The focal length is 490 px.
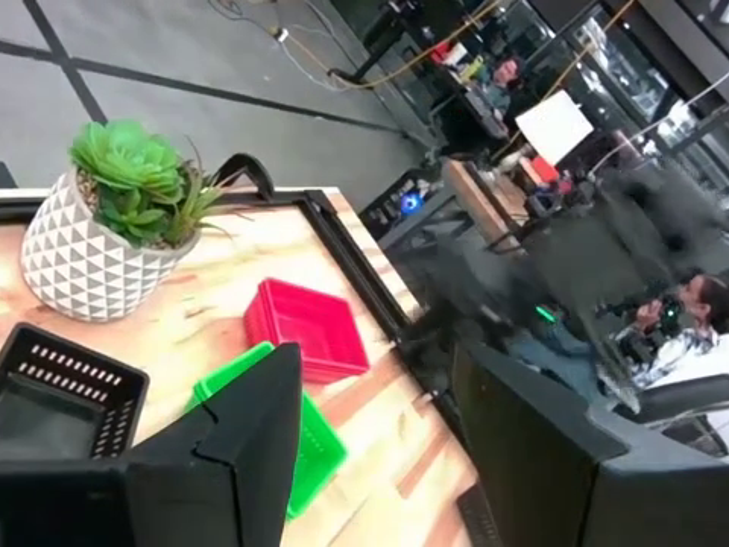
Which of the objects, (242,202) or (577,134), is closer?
(242,202)

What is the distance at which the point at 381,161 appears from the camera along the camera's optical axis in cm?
441.8

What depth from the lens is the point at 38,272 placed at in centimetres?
43.1

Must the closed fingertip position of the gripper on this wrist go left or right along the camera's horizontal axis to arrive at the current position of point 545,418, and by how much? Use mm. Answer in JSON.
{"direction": "right", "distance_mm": 23}

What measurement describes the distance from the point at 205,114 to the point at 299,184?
682 mm

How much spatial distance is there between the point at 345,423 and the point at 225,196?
1.265 feet

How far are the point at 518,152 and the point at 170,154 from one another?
2170 millimetres

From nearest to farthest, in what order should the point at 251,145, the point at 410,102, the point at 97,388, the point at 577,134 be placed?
the point at 97,388 → the point at 577,134 → the point at 251,145 → the point at 410,102

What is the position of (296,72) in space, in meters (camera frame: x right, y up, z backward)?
(-0.584, 1.716, -4.175)

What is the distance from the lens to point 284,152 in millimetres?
3127

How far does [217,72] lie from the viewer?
10.149ft

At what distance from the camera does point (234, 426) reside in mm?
66

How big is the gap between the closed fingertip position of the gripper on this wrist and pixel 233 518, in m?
0.056

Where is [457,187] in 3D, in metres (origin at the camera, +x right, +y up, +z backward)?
(0.402, 0.374, -2.180)

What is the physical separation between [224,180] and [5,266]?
16.26 inches

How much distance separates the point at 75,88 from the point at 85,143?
1.999 m

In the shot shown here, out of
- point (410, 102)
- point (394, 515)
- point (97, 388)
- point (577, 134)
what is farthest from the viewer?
point (410, 102)

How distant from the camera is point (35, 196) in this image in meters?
0.485

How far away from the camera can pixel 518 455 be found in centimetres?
7.8

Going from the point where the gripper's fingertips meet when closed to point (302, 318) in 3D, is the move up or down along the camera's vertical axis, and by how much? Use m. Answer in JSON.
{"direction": "down", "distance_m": 0.043}

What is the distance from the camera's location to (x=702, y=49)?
4219mm

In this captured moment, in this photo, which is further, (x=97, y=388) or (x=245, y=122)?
(x=245, y=122)

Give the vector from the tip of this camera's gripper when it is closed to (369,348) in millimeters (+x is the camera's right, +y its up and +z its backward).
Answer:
(4, -105, -710)

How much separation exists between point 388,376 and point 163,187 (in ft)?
1.652

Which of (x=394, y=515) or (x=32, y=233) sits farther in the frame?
(x=394, y=515)

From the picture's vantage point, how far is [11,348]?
1.190ft

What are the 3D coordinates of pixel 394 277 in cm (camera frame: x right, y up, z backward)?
(5.9, -0.8, -103.3)
